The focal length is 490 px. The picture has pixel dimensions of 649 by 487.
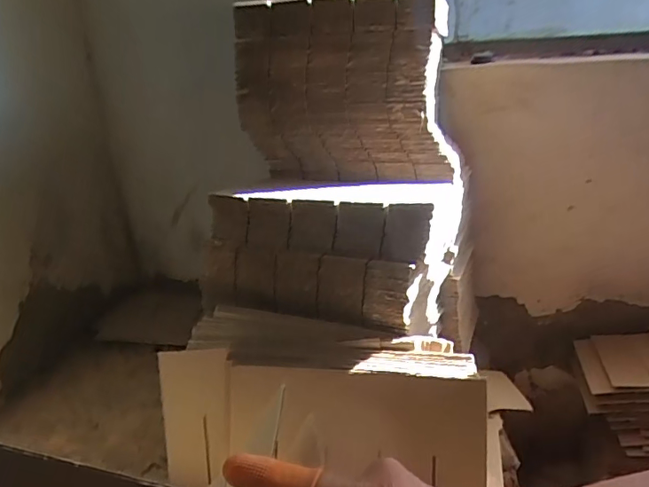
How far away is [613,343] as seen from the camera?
827 millimetres

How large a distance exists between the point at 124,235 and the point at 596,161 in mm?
890

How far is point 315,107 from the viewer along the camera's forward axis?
27.25 inches

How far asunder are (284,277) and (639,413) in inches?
22.76

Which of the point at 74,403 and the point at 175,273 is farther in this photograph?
the point at 175,273

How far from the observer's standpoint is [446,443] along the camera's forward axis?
1.645 ft

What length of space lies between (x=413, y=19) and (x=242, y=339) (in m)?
0.45

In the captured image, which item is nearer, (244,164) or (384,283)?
(384,283)

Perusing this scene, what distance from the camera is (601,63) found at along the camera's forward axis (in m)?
0.74

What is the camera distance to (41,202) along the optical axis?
94.2 cm

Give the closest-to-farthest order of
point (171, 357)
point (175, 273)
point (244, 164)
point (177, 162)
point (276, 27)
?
1. point (171, 357)
2. point (276, 27)
3. point (244, 164)
4. point (177, 162)
5. point (175, 273)

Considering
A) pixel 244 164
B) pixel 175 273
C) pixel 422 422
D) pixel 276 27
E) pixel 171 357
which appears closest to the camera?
pixel 422 422

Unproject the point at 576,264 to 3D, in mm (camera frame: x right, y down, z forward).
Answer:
(448, 38, 849)

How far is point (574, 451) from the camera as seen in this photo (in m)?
0.92

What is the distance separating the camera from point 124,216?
3.298ft

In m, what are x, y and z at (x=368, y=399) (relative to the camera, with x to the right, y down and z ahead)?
(0.047, 0.167, 0.520)

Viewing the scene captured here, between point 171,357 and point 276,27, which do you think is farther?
point 276,27

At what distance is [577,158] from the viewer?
0.80m

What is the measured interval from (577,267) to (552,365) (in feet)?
0.66

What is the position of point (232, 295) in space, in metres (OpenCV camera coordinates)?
(-0.114, 0.066, 0.623)

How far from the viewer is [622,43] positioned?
786 mm

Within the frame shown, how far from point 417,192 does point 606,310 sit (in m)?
0.46

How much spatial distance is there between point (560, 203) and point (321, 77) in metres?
0.46
